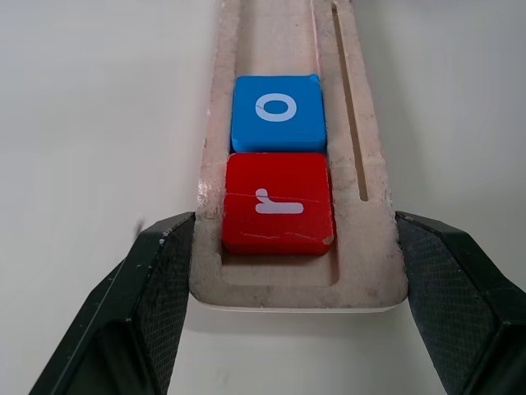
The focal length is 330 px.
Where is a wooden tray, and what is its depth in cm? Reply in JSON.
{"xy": [269, 37], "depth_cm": 14.4}
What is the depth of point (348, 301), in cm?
8.8
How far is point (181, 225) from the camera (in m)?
0.08
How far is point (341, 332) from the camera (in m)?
0.10
